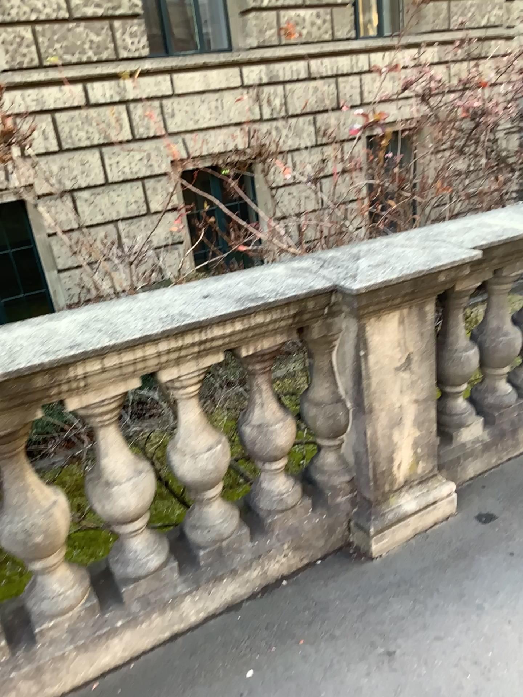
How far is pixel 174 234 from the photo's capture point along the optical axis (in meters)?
2.26

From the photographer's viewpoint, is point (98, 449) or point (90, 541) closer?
point (98, 449)

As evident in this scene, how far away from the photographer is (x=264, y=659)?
1729 millimetres

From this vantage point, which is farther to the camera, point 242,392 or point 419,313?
point 242,392

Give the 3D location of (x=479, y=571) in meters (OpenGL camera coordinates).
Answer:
(0.75, -0.79, -1.97)

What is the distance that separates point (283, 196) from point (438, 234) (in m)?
0.92

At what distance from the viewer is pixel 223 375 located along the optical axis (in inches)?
103

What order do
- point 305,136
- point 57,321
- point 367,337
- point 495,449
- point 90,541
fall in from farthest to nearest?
1. point 305,136
2. point 495,449
3. point 90,541
4. point 367,337
5. point 57,321

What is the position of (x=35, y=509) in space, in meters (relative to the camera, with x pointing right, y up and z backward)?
(-0.60, -0.45, -1.53)

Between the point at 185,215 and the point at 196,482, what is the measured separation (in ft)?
3.67

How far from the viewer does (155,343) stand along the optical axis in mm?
1466

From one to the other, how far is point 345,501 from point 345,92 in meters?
2.28

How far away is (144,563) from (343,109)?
245 cm

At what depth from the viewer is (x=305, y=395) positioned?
80.1 inches

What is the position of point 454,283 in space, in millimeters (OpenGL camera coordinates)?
(676, 201, -2000)

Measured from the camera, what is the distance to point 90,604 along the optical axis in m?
1.69

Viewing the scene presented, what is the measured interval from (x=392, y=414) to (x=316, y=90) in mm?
2008

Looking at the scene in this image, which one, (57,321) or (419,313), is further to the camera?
(419,313)

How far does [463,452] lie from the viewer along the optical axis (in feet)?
7.82

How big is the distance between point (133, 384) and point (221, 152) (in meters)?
1.22

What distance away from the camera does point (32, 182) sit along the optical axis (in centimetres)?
202

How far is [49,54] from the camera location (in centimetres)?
194

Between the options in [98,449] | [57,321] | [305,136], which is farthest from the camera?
[305,136]
